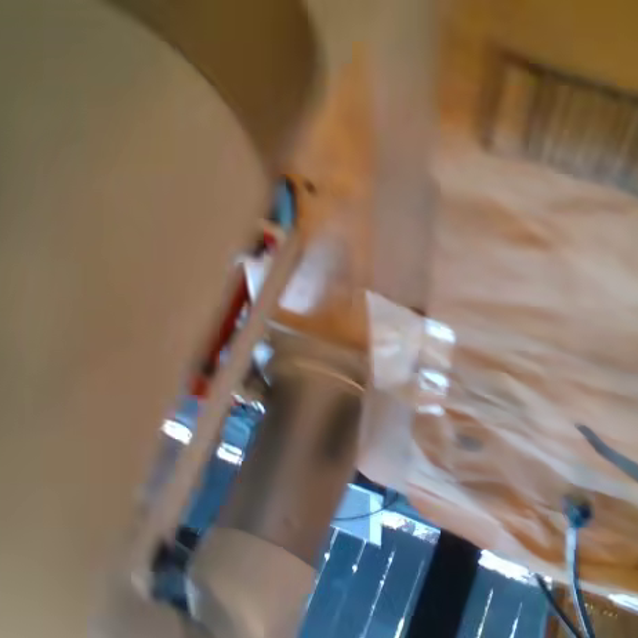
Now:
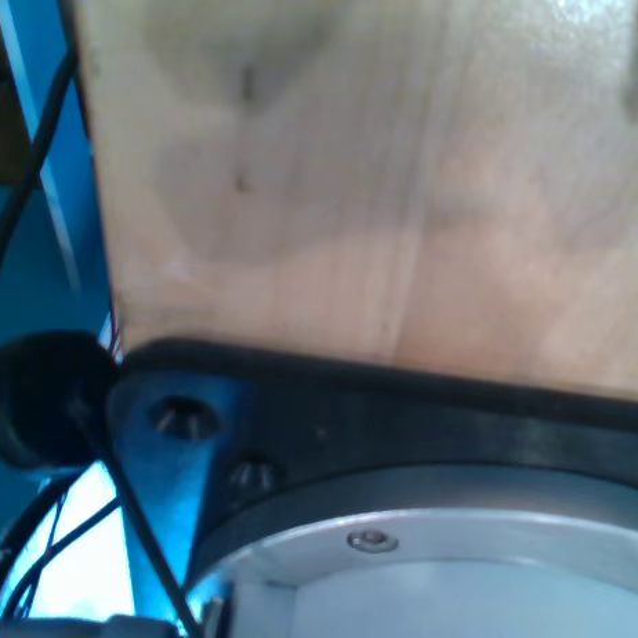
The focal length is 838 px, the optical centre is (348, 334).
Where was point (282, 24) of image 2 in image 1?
out of view
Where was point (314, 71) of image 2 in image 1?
out of view
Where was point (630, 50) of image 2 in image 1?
out of view
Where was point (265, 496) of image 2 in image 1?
on the gripper
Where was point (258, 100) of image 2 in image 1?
out of view
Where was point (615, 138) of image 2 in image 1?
out of view
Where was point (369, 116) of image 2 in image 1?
out of view
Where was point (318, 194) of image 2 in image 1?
out of view
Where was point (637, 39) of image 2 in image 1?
out of view
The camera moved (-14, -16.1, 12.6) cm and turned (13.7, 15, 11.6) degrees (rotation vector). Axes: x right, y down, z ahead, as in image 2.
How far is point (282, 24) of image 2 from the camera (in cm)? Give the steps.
Same point in image 1: out of view, so can't triangulate
Estimated depth ≈ 8.0 cm
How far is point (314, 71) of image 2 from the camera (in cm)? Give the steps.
Same point in image 1: out of view, so can't triangulate
Estimated depth ≈ 8.4 cm
